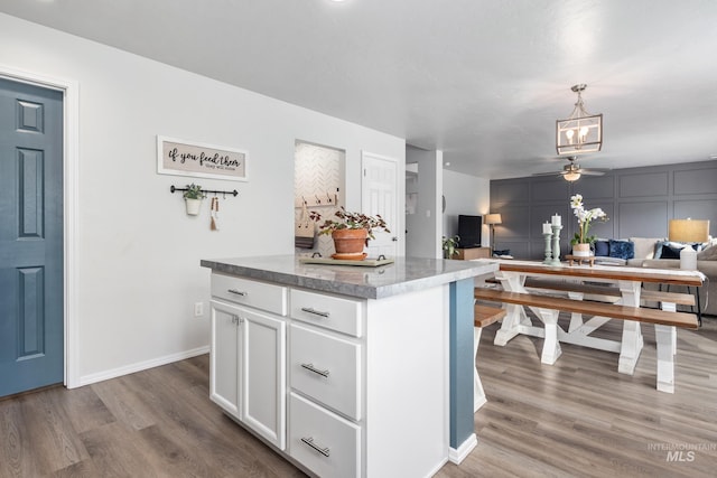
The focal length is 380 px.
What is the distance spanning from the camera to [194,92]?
309 centimetres

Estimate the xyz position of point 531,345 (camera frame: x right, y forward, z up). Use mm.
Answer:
(1554, 3383, -955)

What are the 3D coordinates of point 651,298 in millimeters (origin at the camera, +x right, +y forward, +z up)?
(2473, 3182, -501)

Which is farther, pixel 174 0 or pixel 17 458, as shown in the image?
pixel 174 0

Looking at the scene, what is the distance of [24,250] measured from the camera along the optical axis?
93.5 inches

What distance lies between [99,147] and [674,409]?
157 inches

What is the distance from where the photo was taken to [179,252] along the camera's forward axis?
300 cm

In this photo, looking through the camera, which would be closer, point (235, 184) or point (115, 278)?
point (115, 278)

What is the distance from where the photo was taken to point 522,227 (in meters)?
9.20

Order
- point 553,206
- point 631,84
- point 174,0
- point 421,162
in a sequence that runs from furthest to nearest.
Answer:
1. point 553,206
2. point 421,162
3. point 631,84
4. point 174,0

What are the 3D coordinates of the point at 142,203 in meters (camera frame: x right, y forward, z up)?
(-1.60, 2.79, 0.27)

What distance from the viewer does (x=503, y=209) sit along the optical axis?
951cm

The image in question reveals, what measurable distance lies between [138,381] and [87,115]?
1840 mm

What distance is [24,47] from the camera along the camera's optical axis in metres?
2.32

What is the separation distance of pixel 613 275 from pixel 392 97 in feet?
8.07

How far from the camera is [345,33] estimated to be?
8.13 ft

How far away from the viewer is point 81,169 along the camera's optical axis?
251 cm

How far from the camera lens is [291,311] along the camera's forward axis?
156 centimetres

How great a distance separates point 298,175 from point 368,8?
129 inches

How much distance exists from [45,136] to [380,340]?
8.49 feet

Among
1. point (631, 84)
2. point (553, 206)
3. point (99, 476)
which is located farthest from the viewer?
point (553, 206)

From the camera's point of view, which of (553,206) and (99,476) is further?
(553,206)

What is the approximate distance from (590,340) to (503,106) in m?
2.44
